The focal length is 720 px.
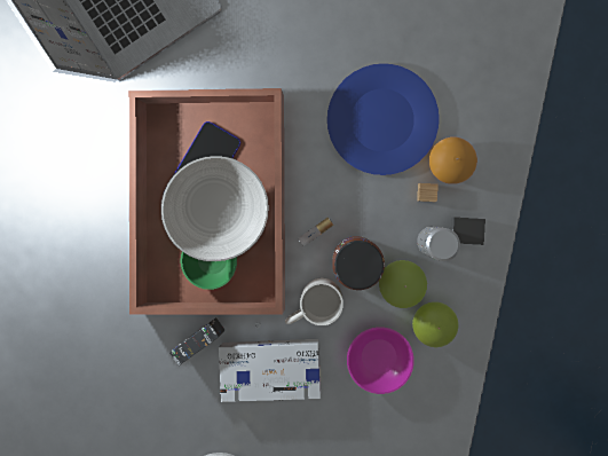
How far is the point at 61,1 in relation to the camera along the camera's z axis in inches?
49.29

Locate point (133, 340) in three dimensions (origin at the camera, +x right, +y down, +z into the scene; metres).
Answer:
(-0.307, 0.203, 1.299)

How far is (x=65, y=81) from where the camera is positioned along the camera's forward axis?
1.294 metres

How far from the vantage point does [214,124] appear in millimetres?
1275

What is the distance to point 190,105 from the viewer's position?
128.3 cm

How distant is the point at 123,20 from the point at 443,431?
92.5 centimetres

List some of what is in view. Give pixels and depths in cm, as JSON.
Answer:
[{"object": "cube", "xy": [427, 193], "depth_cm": 124.2}, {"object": "box", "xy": [197, 342], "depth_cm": 121.9}, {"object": "battery", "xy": [315, 232], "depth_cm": 126.3}, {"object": "plate", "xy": [383, 119], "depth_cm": 126.9}]

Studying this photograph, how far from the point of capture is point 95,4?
1.275m

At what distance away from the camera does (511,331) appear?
2.069m

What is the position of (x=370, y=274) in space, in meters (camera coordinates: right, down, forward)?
(0.106, 0.074, 1.149)

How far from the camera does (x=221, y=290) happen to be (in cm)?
128.7

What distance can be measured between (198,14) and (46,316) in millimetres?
610

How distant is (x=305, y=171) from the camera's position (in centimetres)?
128.0
